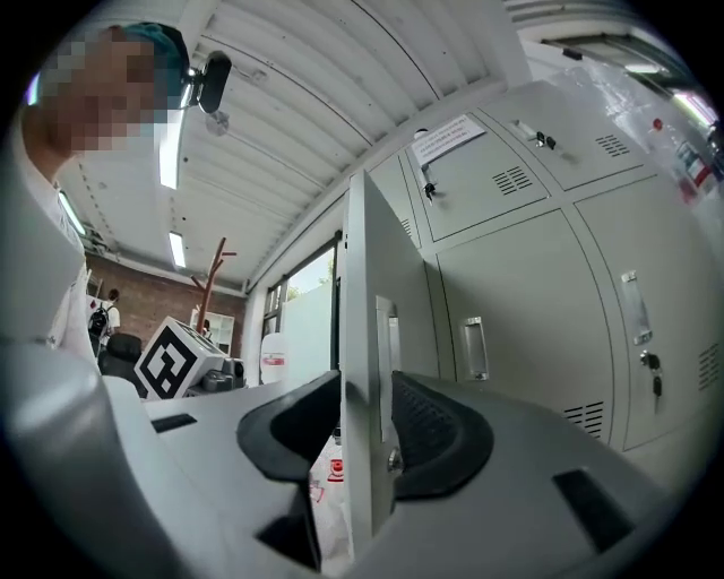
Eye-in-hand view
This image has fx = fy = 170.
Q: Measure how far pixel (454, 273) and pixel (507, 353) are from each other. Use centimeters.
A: ~17.0 cm
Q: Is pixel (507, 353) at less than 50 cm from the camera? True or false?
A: True
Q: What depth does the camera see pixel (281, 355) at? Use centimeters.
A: 130.8 cm from the camera.
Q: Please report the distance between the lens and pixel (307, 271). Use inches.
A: Looks like 103.9 in.
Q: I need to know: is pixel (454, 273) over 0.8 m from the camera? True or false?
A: False
